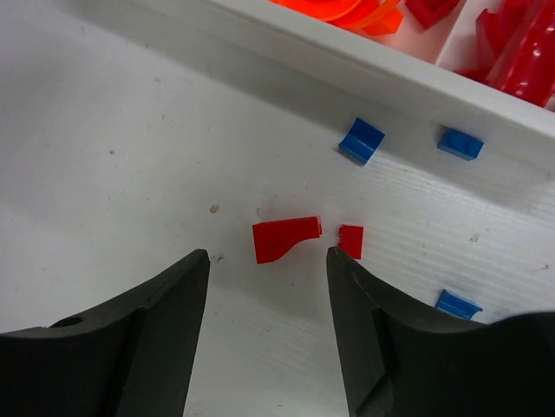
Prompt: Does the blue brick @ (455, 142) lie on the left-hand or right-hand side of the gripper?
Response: right

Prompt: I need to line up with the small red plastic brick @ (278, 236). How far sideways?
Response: right 5 mm

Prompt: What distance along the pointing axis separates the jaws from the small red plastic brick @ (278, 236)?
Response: approximately 15 mm

